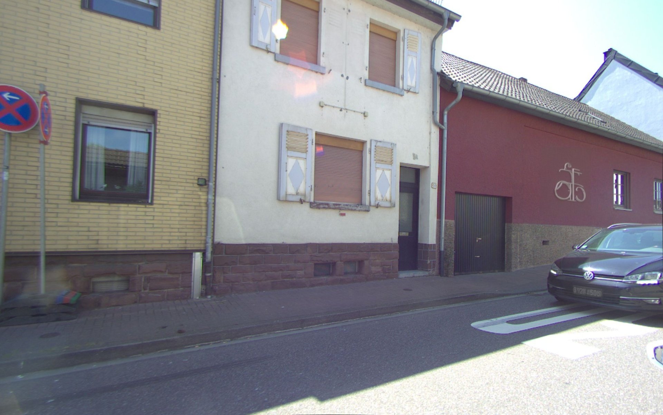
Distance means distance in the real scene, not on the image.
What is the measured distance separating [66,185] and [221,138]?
7.72 feet

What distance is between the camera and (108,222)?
202 inches

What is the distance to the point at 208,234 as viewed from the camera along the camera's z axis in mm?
5773

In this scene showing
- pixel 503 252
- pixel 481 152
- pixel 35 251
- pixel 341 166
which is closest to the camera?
pixel 35 251

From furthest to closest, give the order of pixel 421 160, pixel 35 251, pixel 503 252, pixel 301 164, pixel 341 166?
1. pixel 503 252
2. pixel 421 160
3. pixel 341 166
4. pixel 301 164
5. pixel 35 251

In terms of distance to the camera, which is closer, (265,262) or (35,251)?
(35,251)

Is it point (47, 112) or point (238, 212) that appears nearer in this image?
point (47, 112)

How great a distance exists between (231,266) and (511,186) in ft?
27.6

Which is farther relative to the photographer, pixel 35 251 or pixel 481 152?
pixel 481 152

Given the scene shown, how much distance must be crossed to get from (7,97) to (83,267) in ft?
7.72

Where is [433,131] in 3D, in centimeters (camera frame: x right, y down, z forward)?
(254, -192, 867)

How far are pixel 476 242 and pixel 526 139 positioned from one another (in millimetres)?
3797

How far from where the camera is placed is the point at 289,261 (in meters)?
6.63

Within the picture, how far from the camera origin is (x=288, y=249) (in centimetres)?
657

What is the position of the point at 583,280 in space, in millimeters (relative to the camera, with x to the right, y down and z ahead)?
(4370, 1190, 5958)

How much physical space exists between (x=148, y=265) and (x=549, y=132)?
39.9ft

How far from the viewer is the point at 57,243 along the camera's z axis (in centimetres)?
481

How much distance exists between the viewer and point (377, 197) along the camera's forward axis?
7.72 m

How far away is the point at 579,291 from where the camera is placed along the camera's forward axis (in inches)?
237

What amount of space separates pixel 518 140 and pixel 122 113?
10.3 m

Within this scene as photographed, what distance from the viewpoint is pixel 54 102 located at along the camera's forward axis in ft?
15.8

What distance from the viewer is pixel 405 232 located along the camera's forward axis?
28.5 ft

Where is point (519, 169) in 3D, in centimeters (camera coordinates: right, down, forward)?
(572, -119, 1047)
